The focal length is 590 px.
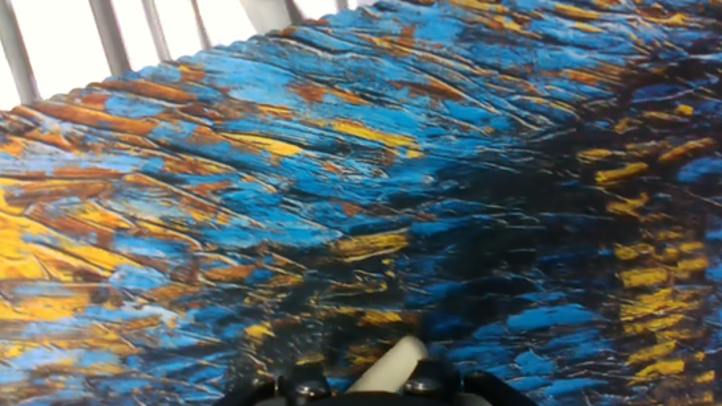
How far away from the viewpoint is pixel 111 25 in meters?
0.256

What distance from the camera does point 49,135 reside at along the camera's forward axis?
10.09 inches

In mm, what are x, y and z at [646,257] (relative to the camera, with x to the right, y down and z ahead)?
(132, 25, 272)

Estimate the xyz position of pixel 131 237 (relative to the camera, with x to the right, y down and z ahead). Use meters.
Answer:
(-0.099, 0.015, 0.261)

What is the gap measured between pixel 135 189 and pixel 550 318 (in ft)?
0.635

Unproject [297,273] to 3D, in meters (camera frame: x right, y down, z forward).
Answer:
(-0.028, 0.031, 0.265)

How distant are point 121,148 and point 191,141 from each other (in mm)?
29

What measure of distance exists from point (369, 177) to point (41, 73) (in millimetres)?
145

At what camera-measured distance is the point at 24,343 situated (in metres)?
0.262

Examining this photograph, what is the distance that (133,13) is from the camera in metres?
0.256

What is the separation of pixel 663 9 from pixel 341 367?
0.704ft

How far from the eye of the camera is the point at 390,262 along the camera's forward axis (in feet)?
0.876

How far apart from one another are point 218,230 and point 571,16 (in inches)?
7.15

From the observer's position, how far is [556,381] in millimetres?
274

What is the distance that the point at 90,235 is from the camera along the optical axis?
0.854ft

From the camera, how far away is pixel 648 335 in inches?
10.81

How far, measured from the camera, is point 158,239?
0.858 feet

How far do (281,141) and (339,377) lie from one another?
0.109 m
